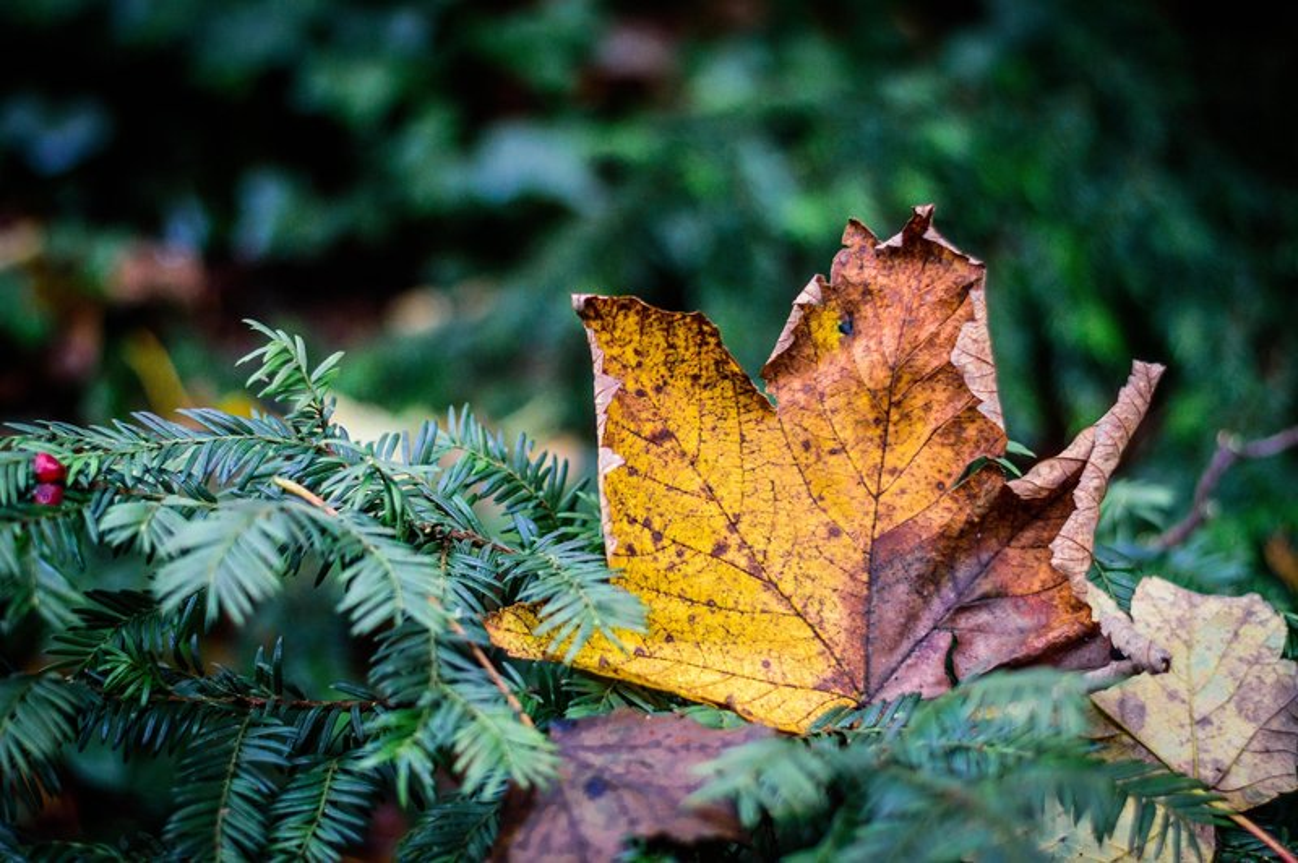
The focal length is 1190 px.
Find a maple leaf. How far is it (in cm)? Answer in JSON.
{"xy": [838, 495], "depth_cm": 27.2}
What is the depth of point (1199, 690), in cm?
25.5
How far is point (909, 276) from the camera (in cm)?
27.2
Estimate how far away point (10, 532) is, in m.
0.226
